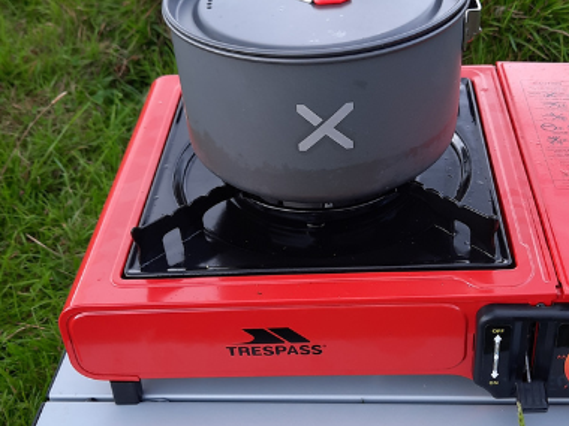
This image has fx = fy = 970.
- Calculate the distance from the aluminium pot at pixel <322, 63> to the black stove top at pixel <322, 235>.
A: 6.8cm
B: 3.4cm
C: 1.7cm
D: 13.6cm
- D
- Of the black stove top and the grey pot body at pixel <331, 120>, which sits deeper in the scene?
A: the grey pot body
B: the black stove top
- B
